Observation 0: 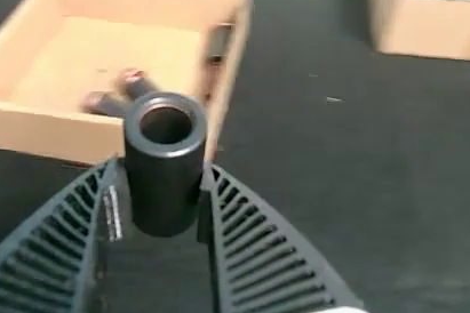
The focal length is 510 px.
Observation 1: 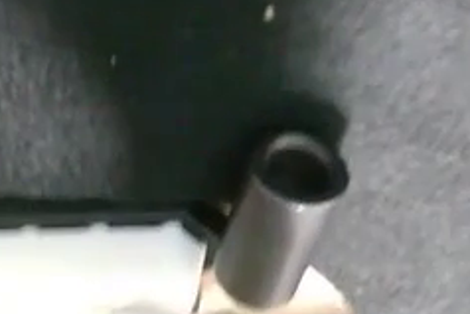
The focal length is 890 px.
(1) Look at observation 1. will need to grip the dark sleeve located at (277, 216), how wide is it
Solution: 1.6 centimetres
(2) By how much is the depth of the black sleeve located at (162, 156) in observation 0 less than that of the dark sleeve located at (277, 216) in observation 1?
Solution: 4.8 centimetres
